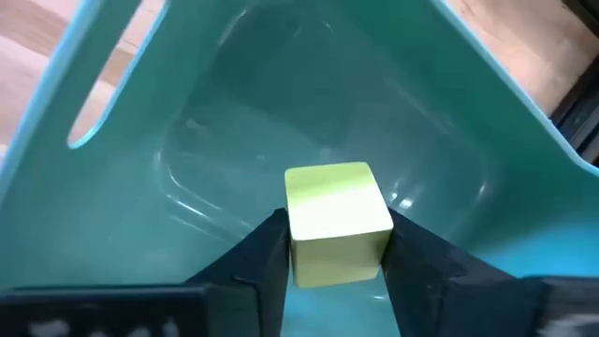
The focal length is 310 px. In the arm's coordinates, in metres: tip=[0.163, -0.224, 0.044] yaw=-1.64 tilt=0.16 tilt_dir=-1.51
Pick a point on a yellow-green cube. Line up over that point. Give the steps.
Yellow-green cube: at (338, 220)
Where the gripper would land: (335, 220)
Gap right in the picture ≈ -0.005 m
Gap up in the picture ≈ 0.014 m
Picture right, in the arm's axes = (cos(yaw), sin(yaw)) = (cos(-1.64), sin(-1.64)) = (-0.069, -0.998)
Picture up, in the arm's axes = (-sin(yaw), cos(yaw)) = (0.998, -0.069)
Move = gap right · picture right + gap up · picture up = -0.005 · (-0.069, -0.998) + 0.014 · (0.998, -0.069) = (0.014, 0.004) m
New position = tip + move = (0.163, -0.224) + (0.014, 0.004) = (0.177, -0.220) m
Distance to move = √(0.014² + 0.004²) = 0.015 m
Already lined up (within 0.02 m)? 0.015 < 0.02, so yes
